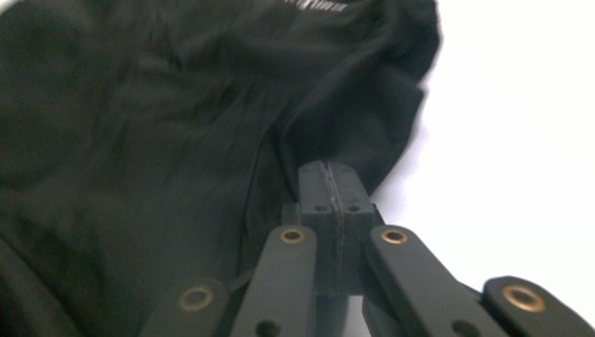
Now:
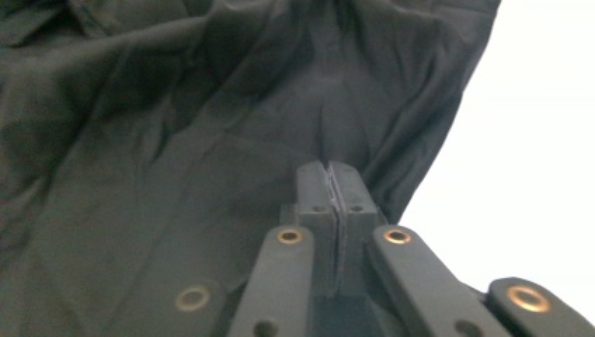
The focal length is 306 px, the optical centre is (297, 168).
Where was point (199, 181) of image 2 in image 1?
out of view
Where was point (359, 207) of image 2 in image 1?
moved
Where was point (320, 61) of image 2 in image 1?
out of view
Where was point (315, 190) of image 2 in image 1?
moved
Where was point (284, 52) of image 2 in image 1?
out of view
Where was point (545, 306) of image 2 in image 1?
on the gripper
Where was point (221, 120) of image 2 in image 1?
out of view
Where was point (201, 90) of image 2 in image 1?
out of view
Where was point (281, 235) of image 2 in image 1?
moved
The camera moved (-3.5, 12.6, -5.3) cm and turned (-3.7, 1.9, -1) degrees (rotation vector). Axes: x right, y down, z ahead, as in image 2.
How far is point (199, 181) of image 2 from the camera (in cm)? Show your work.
Same point in image 1: out of view, so can't triangulate
Depth ≈ 13.4 cm
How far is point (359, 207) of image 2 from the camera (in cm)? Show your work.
Same point in image 1: it moved, so can't triangulate
Depth ≈ 7.9 cm
